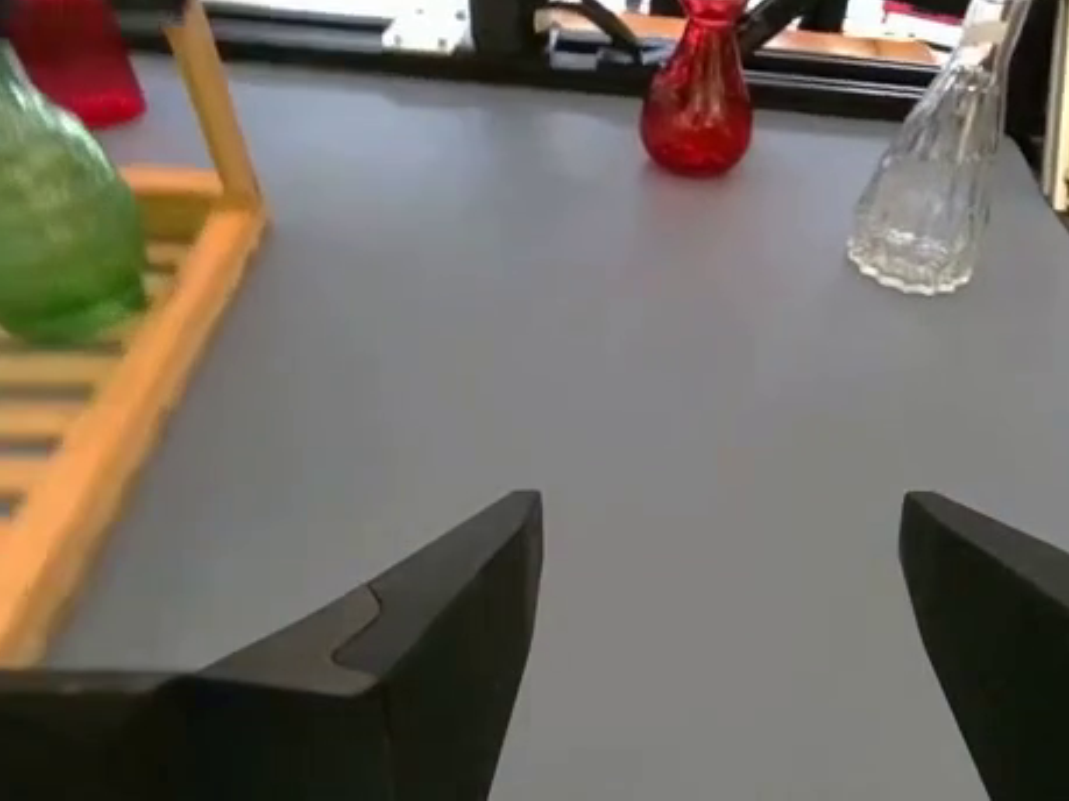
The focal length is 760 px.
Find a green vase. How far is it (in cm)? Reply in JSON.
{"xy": [8, 180], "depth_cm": 26.6}
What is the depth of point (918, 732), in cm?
22.3
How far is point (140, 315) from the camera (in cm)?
32.0
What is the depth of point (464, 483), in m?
0.276
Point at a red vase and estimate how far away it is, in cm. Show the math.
Pixel: (697, 105)
Edge pixels: (655, 75), (741, 75)
Apparent size = 741 - 655 = 86 px
Actual size ~ 5.0 cm
Depth = focal length * actual size / apparent size = 760 * 5.0 / 86 = 44.2 cm
